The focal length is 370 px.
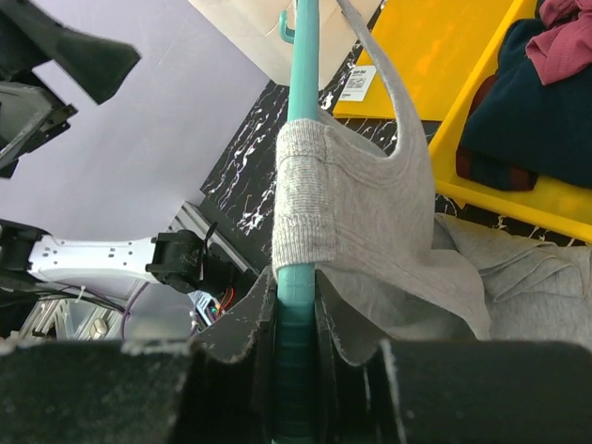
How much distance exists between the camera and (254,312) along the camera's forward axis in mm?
95

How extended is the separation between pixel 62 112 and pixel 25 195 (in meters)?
0.511

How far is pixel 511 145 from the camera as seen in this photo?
354 mm

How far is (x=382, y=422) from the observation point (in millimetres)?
35

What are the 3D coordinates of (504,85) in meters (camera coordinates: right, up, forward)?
(0.204, 0.133, 0.356)

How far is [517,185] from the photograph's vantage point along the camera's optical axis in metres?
0.389

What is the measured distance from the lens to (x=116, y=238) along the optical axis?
0.846 meters

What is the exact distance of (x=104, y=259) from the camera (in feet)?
1.818

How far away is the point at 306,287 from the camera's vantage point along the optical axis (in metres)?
0.110

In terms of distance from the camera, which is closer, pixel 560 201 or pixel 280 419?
pixel 280 419

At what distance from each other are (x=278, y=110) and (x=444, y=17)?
354 millimetres

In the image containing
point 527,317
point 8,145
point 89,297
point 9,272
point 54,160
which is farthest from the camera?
point 89,297

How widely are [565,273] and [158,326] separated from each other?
713 millimetres

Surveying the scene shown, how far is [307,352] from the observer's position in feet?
0.334

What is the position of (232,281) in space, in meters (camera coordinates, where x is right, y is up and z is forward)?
(-0.110, -0.102, 0.635)

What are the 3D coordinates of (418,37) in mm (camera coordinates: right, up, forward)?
(198, 298, 591)

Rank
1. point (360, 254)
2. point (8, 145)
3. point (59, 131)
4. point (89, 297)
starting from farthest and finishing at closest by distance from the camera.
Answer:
point (89, 297) → point (59, 131) → point (8, 145) → point (360, 254)

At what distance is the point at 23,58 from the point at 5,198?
0.537 metres

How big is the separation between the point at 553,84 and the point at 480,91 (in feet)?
0.372

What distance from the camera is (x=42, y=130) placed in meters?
0.287

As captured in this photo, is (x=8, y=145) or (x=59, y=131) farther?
(x=59, y=131)

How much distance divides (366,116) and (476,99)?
200 mm
